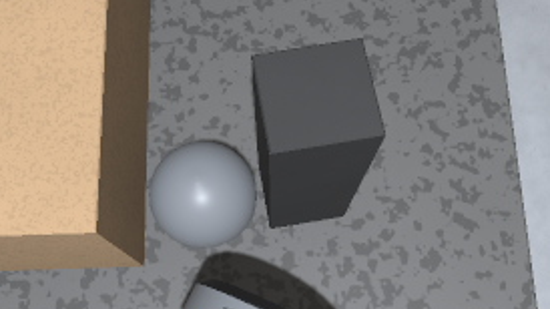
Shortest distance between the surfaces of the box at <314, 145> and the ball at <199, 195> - 0.004 m
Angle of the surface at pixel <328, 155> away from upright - 0 deg
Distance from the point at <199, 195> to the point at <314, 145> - 0.086 m
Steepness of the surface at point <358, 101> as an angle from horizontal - 0 deg
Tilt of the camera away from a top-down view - 20 deg
